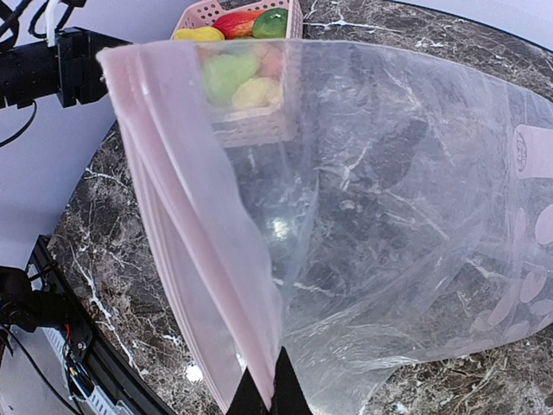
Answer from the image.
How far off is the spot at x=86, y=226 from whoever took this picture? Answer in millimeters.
That's 463 mm.
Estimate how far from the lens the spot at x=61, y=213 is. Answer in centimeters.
I'd estimate 55.2 cm.
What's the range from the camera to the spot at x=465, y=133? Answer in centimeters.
The depth is 28.7 cm.
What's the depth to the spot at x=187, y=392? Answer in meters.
Maybe 0.305 m.
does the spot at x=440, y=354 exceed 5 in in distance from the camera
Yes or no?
yes
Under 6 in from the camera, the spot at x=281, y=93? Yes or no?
no
